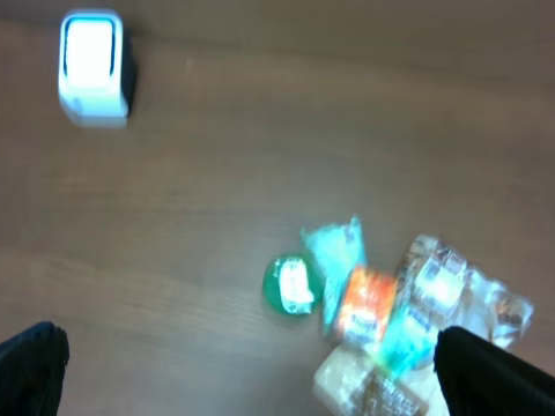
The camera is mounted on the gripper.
What's the distance from my viewpoint to pixel (76,296)?
[a] 992 millimeters
[b] 473 millimeters
[c] 226 millimeters
[d] 2079 millimeters
[b]

Say how much deeper pixel (132,245) sits than pixel (342,355).
[a] 69 millimeters
[b] 141 millimeters
[a]

Estimate the distance between the camera and pixel (322,243).
[a] 309 millimeters
[b] 731 millimeters
[c] 475 millimeters
[d] 201 millimeters
[c]

Compared with pixel (335,214), is pixel (26,41) closer to the camera?
[a] Yes
[b] No
[b]

Depth reading at pixel (478,135)?
[a] 824 millimeters
[b] 543 millimeters
[b]

Estimate the distance that separates pixel (478,135) and pixel (26,41).
[a] 163 millimeters
[b] 732 millimeters
[c] 444 millimeters
[d] 269 millimeters
[b]

How far apart are pixel (132,245) and pixel (76,296) in real space, point to point?
[a] 95 millimeters
[b] 171 millimeters
[a]

What is the distance between pixel (335,214) and pixel (322,243), measured point to point?
[a] 35 millimeters
[b] 53 millimeters
[b]

